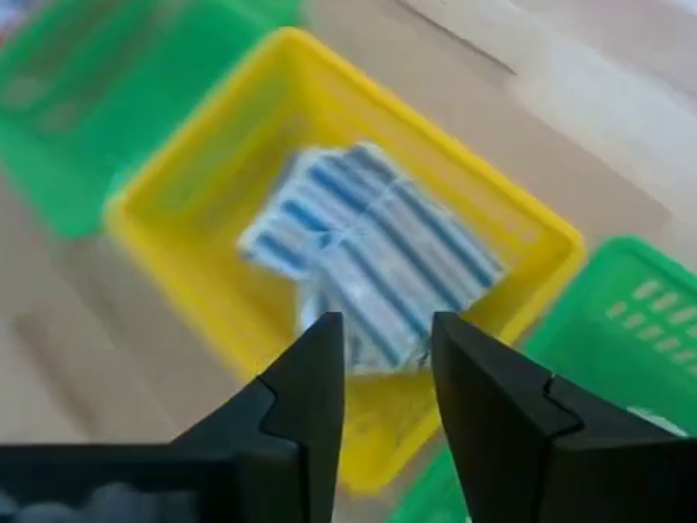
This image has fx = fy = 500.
Input: i need the depth for point (503, 42)
Tell me briefly.
Output: 25.2 centimeters or so.
Input: Please estimate how far point (503, 42) lies from point (503, 123). Tell me briefly.
Output: 4.5 centimeters or so.
Input: Could you work out the distance between point (255, 297) and point (120, 30)? Tell me briefly.
Output: My estimate is 16.8 centimeters.
Input: Give the depth of point (477, 132) relative to the camera. Tell me briefly.
Output: Approximately 24.3 centimeters.
Input: Can you see whether point (120, 30) or point (652, 34) is farther from the camera? Tell me briefly.
Output: Point (120, 30) is the farther one.
Input: So how far is point (241, 90) from point (477, 132)? Tell me briefly.
Output: I get 11.2 centimeters.
